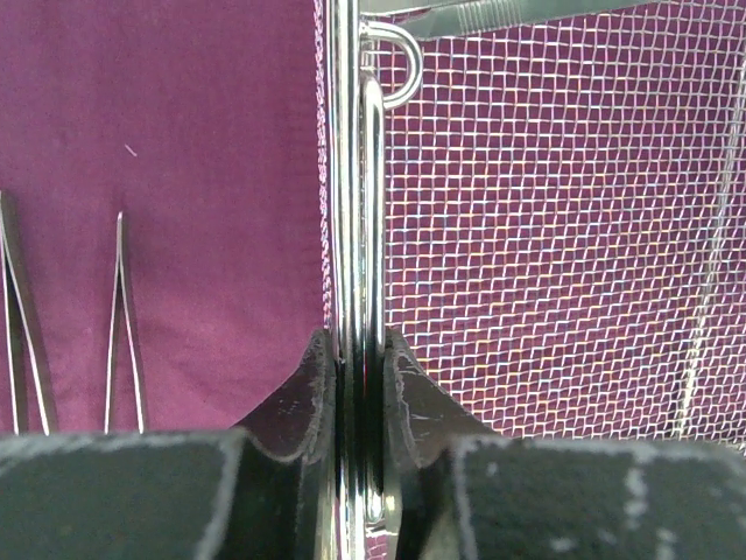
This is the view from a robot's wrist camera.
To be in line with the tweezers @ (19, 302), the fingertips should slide 0.118 m left.
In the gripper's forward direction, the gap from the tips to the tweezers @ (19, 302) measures 0.021 m.
